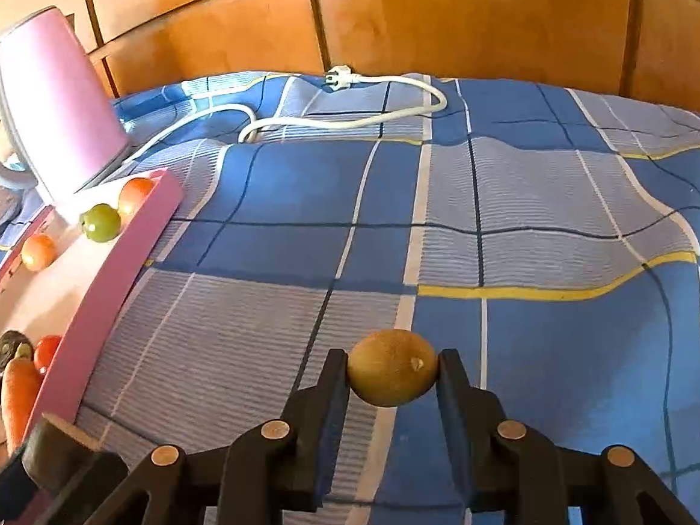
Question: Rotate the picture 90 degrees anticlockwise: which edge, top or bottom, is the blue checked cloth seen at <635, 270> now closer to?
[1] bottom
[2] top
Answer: [2] top

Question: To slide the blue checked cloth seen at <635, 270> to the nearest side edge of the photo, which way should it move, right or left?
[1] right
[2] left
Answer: [1] right

